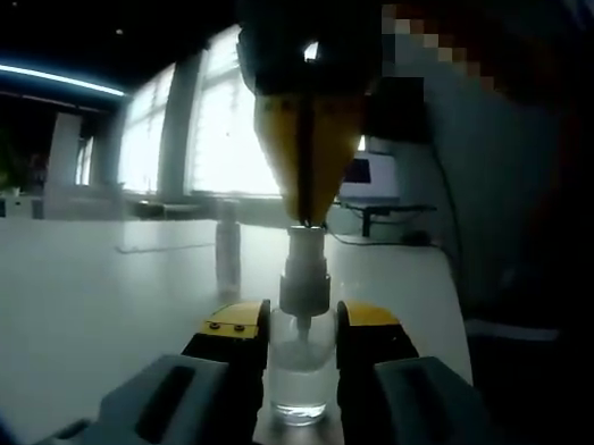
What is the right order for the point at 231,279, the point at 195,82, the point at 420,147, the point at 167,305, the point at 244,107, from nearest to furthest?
the point at 167,305 → the point at 231,279 → the point at 420,147 → the point at 244,107 → the point at 195,82

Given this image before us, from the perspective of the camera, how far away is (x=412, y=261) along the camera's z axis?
19.30 inches

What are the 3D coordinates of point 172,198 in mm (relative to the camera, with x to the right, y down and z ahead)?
(-1348, -241, 2352)

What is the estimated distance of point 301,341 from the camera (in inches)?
3.83

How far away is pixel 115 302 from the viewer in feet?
0.670

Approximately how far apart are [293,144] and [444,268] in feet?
1.480

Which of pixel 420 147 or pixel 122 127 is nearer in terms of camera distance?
pixel 420 147

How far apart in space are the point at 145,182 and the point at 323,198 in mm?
3332

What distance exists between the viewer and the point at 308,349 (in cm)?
9.6

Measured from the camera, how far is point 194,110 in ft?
7.186

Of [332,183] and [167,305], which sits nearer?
[332,183]

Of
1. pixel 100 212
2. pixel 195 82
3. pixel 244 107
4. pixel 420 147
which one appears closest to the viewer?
pixel 100 212

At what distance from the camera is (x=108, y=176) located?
3.483 m

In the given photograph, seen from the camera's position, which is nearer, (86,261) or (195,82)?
(86,261)

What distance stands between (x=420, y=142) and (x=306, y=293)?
116.8 cm

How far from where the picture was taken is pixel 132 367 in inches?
4.61

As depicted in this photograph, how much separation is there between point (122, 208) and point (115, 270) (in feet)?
2.826

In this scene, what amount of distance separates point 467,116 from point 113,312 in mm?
1405

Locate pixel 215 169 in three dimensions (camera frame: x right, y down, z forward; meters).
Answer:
(-0.730, -0.463, 2.030)

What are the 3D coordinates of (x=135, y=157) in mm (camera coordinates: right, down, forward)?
(-2404, -917, 2914)

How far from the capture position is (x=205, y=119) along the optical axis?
6.947 ft

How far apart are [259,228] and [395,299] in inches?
30.74

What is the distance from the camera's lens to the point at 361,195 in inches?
40.94
